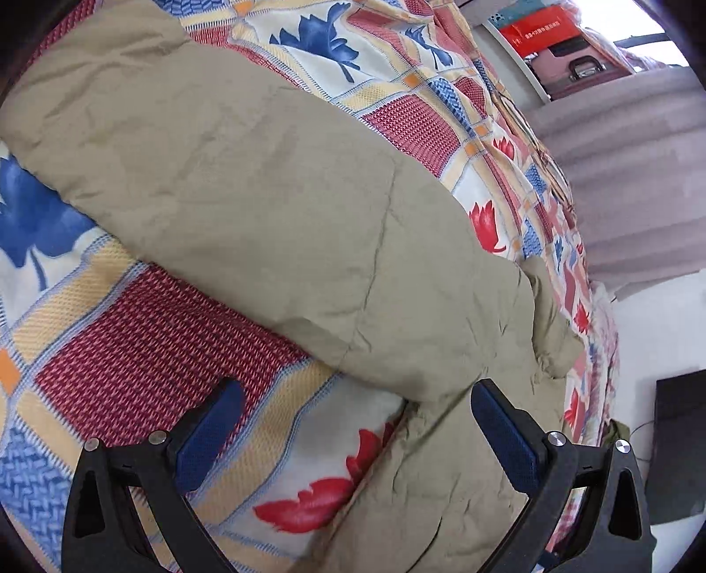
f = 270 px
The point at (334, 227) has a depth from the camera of 13.0 centimeters.
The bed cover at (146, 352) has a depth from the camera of 9.7 centimeters.
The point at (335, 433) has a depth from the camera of 14.6 centimeters.
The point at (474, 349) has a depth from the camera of 19.3 centimeters.
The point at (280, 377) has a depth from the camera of 13.6 centimeters.
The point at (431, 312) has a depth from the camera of 16.0 centimeters.
